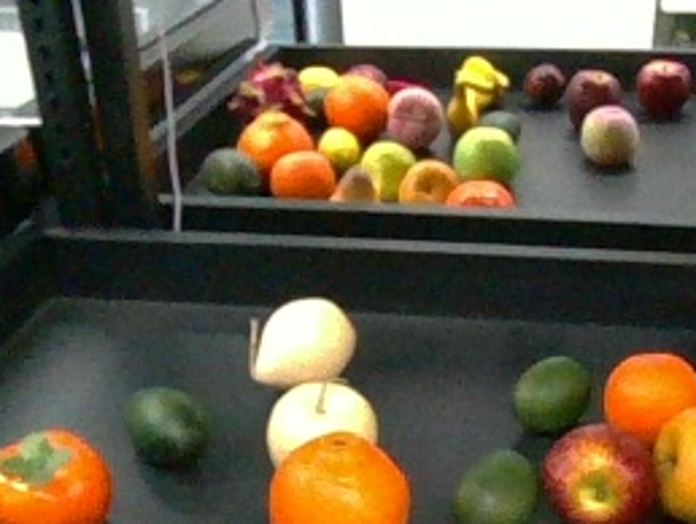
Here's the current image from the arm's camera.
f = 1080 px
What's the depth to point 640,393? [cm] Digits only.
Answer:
81.2
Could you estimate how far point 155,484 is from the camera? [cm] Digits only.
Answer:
83.1
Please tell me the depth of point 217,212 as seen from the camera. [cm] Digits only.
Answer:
122.8
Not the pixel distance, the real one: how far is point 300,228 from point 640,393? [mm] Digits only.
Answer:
503
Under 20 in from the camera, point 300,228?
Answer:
Nope.
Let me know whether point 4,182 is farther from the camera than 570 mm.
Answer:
Yep.
